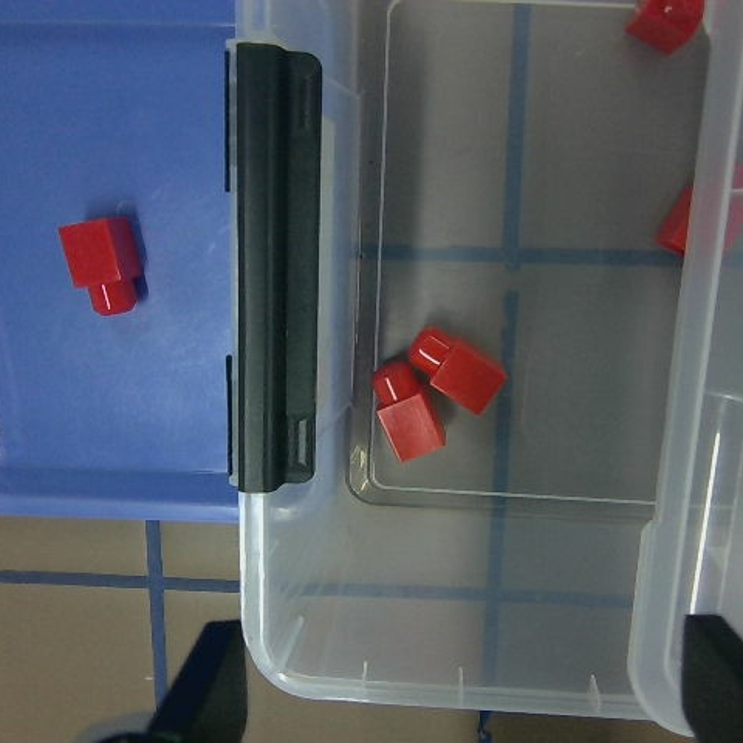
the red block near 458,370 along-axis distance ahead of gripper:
27.0 centimeters
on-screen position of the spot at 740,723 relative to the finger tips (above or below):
below
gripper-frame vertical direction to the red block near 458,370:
up
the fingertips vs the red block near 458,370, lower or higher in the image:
lower
